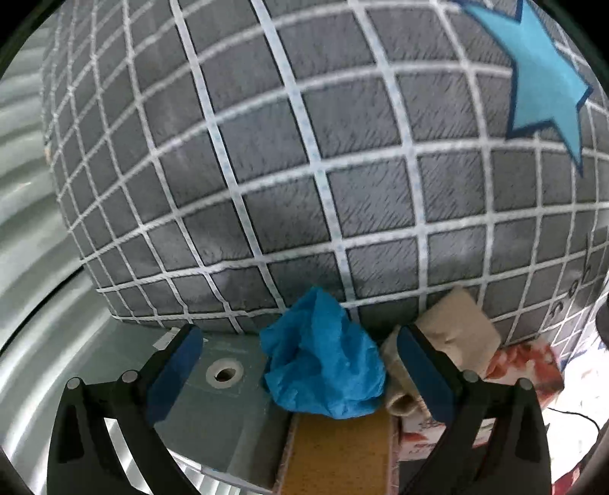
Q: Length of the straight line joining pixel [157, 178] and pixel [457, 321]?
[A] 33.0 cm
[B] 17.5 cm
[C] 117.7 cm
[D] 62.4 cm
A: B
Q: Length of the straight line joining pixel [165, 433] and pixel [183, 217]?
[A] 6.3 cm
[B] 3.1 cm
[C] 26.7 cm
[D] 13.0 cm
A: D
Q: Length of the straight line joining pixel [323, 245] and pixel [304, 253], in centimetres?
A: 0.9 cm
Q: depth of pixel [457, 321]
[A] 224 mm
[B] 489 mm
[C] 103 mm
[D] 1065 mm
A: C
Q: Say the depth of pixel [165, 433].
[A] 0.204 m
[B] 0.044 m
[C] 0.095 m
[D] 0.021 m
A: C
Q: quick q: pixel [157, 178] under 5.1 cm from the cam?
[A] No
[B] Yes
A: A
